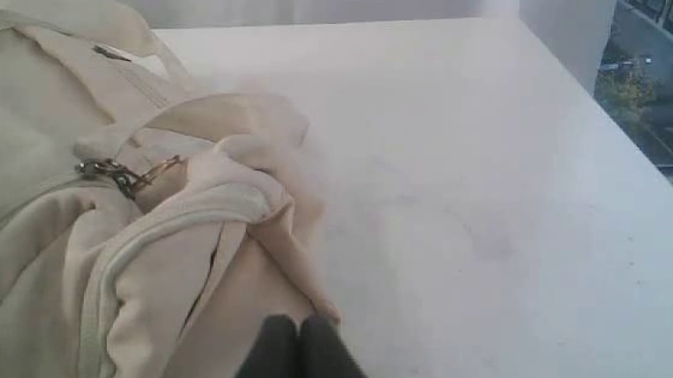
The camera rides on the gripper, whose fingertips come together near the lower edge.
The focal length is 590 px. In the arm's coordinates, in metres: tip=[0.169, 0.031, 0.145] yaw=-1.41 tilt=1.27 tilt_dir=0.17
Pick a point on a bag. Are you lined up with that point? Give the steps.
Bag: at (114, 285)
Spot straight below the gripper: below the image
Gap right in the image ≈ -0.065 m
Gap up in the image ≈ 0.076 m
Image right, in the arm's axes = (cos(yaw), sin(yaw)) = (cos(-1.41), sin(-1.41)) = (0.160, -0.987)
Image up, in the arm's axes = (-sin(yaw), cos(yaw)) = (0.987, 0.160)
Move = gap right × image right + gap up × image up = -0.065 × (0.160, -0.987) + 0.076 × (0.987, 0.160) = (0.065, 0.076) m
Target = tip + move = (0.169, 0.031) + (0.065, 0.076) = (0.234, 0.107) m
Distance to move = √(0.065² + 0.076²) = 0.100 m
Lined up (within 0.02 m)? 0.100 ≥ 0.02, so no
